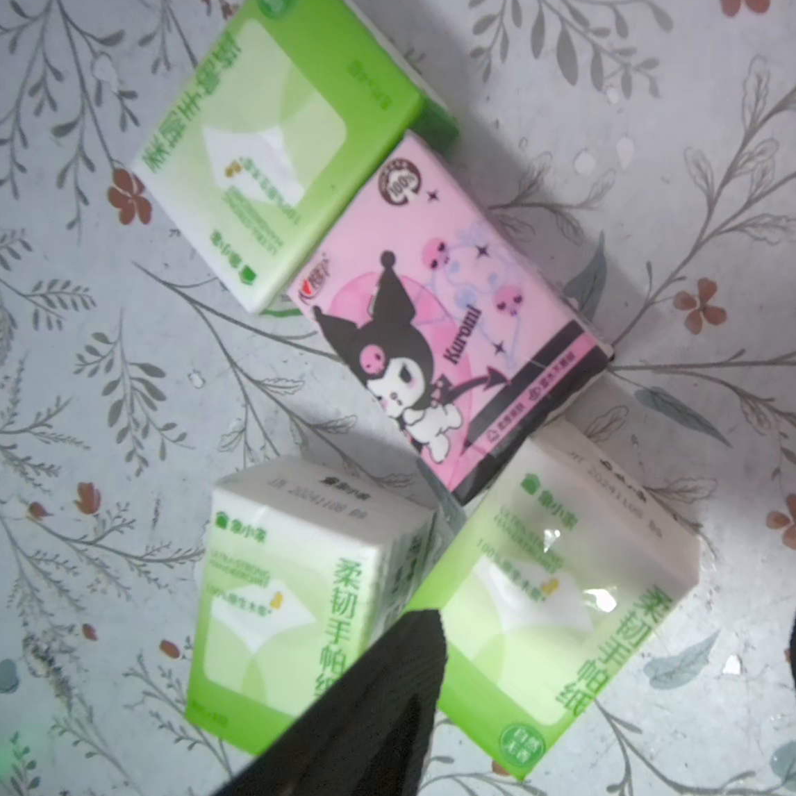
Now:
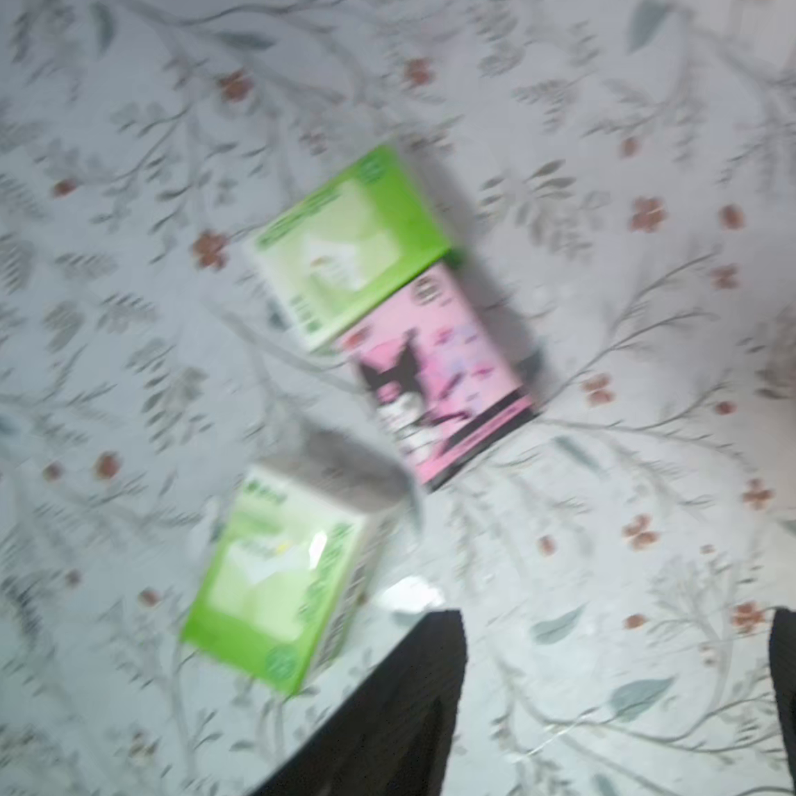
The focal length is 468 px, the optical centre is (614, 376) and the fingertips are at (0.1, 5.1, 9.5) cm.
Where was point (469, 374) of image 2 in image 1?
[488, 310]
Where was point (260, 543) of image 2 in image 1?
[247, 597]
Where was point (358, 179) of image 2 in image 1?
[260, 17]
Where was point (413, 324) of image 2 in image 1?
[387, 244]
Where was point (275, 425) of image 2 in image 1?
[259, 423]
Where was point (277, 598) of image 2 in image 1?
[287, 667]
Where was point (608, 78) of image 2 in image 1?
out of view
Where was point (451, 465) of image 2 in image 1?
[488, 457]
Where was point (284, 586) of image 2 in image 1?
[291, 650]
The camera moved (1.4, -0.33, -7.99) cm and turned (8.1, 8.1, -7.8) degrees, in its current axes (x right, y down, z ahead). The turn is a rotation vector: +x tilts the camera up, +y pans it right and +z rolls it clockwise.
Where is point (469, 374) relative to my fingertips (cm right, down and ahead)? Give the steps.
Match in image 1: (488, 310)
Lens distortion: small
With the camera's turn undone = (488, 310) rotated by (-8.1, -8.1, 7.8) degrees = (422, 353)
Parallax in x = 422 − 469 = -47 px
Pixels from centre = 422 − 614 = -192 px
Depth = (focal length × move right − pixels from centre × move ahead) ÷ parallax = (468 × 1.4 − (-192) × (-7.99)) ÷ (-47) = (655.2 − 1534.08) ÷ (-47) = -878.88 ÷ (-47) = 18.7 cm
Right of the camera = (x − centre x) × depth ÷ focal length = (469 − 614) × 18.7 ÷ 468 = -5.8 cm
Down from the camera = (y − centre y) × depth ÷ focal length = (374 − 376) × 18.7 ÷ 468 = -0.1 cm
From the fingertips = (right, down, depth) − fingertips = (-5.8, -0.1, 18.7) − (0.1, 5.1, 9.5) = (-5.9, -5.2, 9.2) cm
Between the fingers? no
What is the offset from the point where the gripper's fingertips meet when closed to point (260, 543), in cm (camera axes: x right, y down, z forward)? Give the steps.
Match in image 1: (247, 597)
Lens distortion: small
With the camera's turn undone = (247, 597) rotated by (-8.1, -8.1, 7.8) degrees = (47, 654)
Parallax in x = 47 − 260 = -213 px
Pixels from centre = 47 − 614 = -567 px
Depth = (focal length × move right − pixels from centre × move ahead) ÷ parallax = (468 × 1.4 − (-567) × (-7.99)) ÷ (-213) = (655.2 − 4530.33) ÷ (-213) = -3875.13 ÷ (-213) = 18.2 cm
Right of the camera ≈ -13.9 cm
Down from the camera ≈ 6.1 cm
From the fingertips = (right, down, depth) − fingertips = (-13.9, 6.1, 18.2) − (0.1, 5.1, 9.5) = (-14.0, 1.0, 8.7) cm
Between the fingers? no
